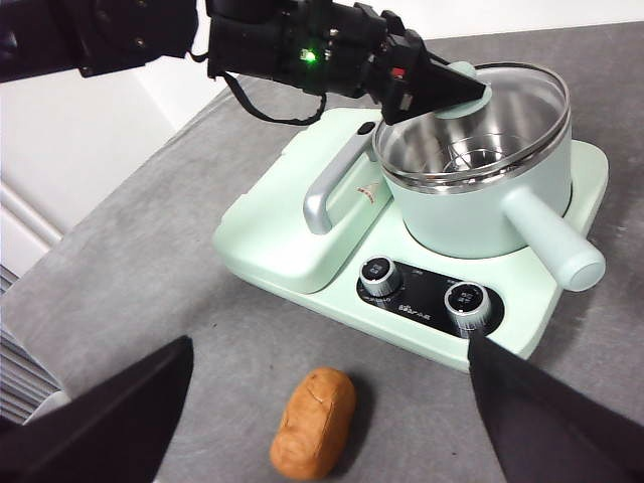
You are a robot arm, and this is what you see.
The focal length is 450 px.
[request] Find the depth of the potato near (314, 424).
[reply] ~0.36 m
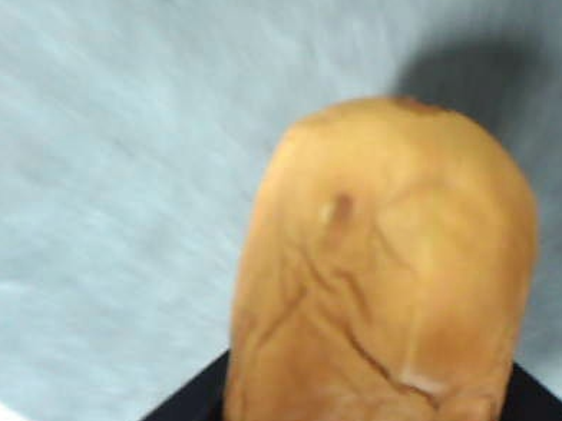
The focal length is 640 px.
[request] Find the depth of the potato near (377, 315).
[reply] ~0.09 m
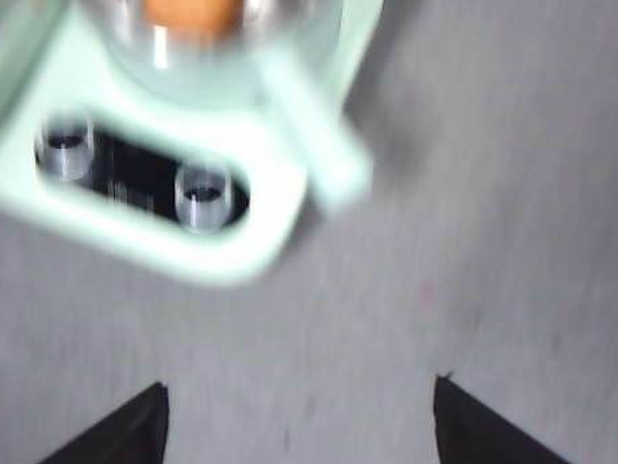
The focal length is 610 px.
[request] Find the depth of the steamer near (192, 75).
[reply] ~0.32 m
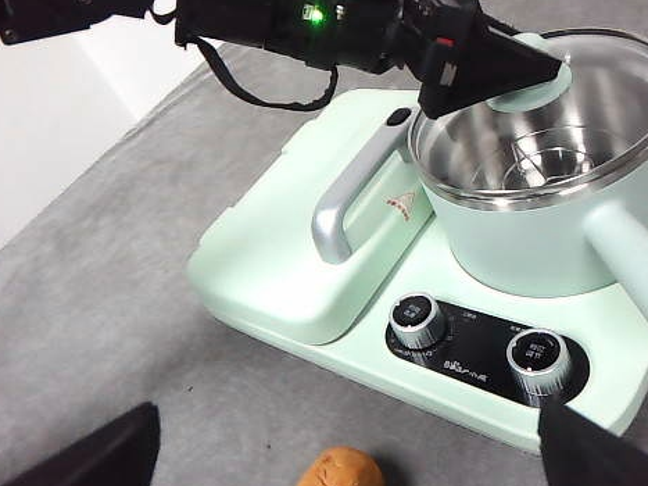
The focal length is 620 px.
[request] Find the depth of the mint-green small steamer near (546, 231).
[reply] ~0.35 m
